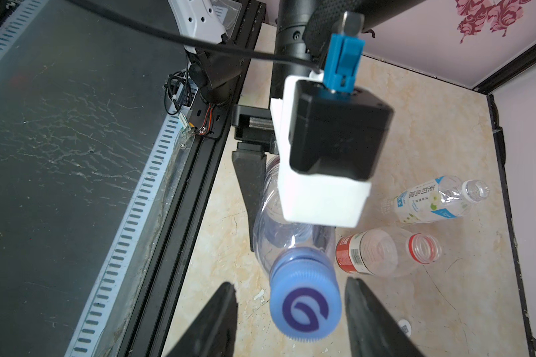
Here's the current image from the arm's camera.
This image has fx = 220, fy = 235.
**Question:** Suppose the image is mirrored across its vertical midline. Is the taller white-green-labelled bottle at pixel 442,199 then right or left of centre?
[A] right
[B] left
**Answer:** [B] left

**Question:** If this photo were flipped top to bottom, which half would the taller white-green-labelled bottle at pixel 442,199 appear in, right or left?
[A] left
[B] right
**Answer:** [B] right

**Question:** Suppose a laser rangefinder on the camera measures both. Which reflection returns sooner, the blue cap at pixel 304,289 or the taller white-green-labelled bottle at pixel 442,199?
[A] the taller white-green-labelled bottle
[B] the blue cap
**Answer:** [B] the blue cap

